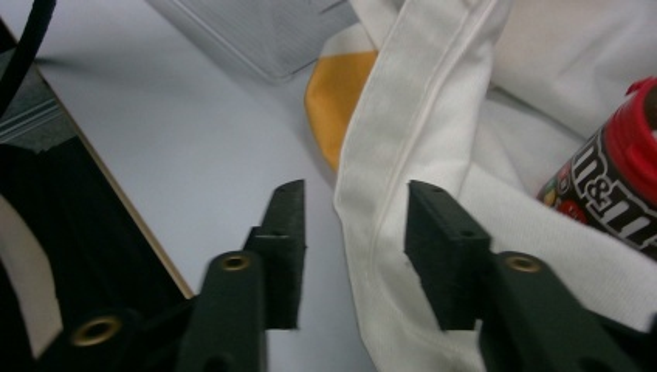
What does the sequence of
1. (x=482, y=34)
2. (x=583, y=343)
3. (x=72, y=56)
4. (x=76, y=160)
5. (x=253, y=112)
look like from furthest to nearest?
(x=76, y=160), (x=72, y=56), (x=253, y=112), (x=482, y=34), (x=583, y=343)

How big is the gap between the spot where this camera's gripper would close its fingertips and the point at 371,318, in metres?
0.060

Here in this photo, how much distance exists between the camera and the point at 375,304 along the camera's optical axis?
0.143 metres

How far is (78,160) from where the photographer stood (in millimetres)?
310

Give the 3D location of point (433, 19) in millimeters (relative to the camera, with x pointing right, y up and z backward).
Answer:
(44, 70, -141)

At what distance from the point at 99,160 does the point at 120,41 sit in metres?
0.117

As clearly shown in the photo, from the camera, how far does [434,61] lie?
0.467 feet

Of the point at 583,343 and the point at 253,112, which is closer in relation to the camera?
the point at 583,343

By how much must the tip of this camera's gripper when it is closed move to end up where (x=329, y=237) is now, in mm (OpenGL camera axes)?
(-8, -21, -64)

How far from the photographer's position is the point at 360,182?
150mm

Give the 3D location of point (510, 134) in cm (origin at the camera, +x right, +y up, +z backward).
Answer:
(11.1, 3.1, -20.3)

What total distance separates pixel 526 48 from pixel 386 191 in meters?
0.131

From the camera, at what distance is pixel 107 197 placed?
0.923 feet

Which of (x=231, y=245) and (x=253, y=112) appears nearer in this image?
(x=231, y=245)

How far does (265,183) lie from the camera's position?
0.195 m

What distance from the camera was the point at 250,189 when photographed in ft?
0.633

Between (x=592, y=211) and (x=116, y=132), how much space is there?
26.3 centimetres

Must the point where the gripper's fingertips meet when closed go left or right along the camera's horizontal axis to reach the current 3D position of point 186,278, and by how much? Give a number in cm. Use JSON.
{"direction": "left", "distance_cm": 7.9}

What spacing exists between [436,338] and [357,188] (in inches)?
2.64

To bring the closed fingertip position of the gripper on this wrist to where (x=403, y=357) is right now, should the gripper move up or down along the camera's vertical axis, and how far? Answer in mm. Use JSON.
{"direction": "down", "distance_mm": 57}

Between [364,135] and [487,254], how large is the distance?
0.087 m

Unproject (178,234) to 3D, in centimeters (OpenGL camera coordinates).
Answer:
(-8.0, -2.6, -17.9)

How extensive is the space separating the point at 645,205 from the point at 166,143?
23.6 cm

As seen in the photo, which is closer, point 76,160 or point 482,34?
point 482,34

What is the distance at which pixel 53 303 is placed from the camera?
21.9cm

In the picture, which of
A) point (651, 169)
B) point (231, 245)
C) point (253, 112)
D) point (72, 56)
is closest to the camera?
point (651, 169)

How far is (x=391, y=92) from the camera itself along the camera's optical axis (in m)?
0.144
